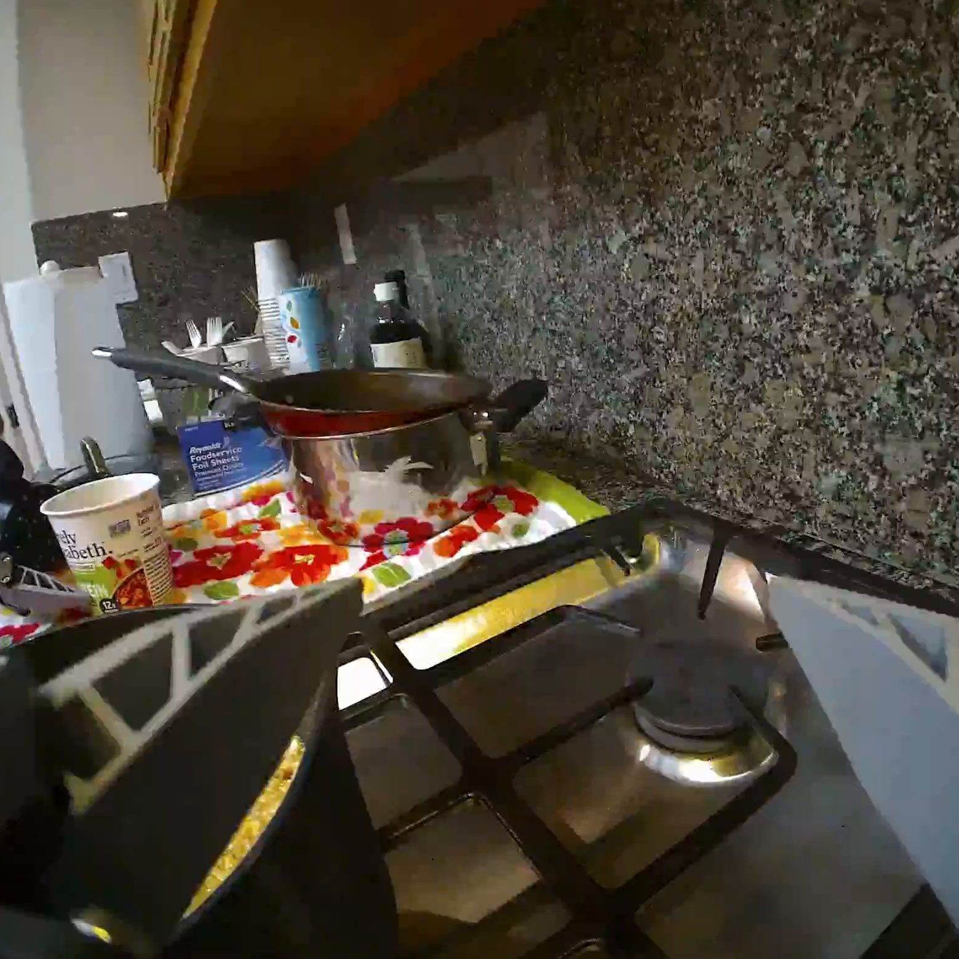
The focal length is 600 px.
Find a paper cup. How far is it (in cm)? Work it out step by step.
Location: (108, 526)
Opposite edges: (62, 551), (165, 536)
Apparent size = √((165 − 62)² + (551 − 536)²) = 104 px
Actual size ≈ 7.6 cm
Depth = focal length × actual size ÷ apparent size = 600 × 7.6 ÷ 104 = 43.8 cm
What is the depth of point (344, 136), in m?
0.994
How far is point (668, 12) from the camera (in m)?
0.415
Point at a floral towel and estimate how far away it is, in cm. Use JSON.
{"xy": [239, 543], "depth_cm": 52.2}
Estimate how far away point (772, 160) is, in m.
0.384
